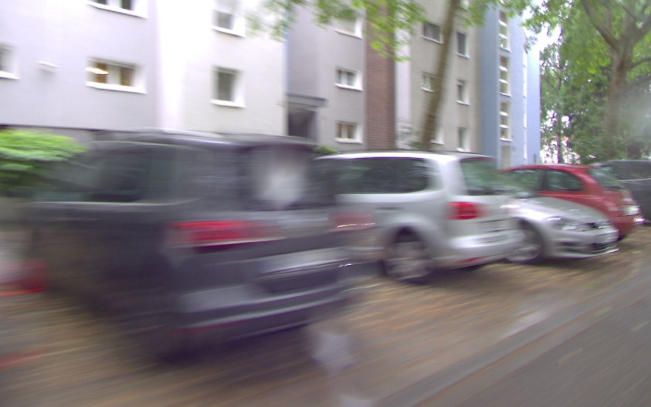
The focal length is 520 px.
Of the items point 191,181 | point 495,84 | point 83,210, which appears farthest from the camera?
point 495,84

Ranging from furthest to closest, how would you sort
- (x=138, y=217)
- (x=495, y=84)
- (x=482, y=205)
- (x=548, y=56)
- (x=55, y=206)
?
(x=548, y=56) → (x=495, y=84) → (x=482, y=205) → (x=55, y=206) → (x=138, y=217)

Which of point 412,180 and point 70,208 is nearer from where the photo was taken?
point 70,208

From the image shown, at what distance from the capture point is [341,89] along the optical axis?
2673cm

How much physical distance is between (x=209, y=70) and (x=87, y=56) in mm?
4379

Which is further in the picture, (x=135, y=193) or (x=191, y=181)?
(x=135, y=193)

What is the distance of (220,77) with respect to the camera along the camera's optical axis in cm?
1983

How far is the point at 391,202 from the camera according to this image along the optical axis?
6808mm

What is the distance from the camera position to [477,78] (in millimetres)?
32499

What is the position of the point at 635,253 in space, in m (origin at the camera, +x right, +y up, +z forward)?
(5.21, -0.78, 9.68)

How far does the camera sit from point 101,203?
416 cm

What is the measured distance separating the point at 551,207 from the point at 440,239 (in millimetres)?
2670

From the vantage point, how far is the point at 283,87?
21596 mm

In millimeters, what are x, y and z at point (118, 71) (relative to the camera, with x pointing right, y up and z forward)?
(-8878, 5439, 20941)

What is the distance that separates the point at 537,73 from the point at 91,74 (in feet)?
144

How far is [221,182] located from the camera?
334 cm

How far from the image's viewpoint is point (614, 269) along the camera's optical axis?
393 inches

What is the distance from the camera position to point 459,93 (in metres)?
31.0

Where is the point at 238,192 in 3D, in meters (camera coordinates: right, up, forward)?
(-0.59, 0.07, 3.46)

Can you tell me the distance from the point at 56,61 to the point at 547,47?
56.9m

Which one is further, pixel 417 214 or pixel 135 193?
pixel 417 214

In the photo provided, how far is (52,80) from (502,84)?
26206 millimetres

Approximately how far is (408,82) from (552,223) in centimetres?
2051
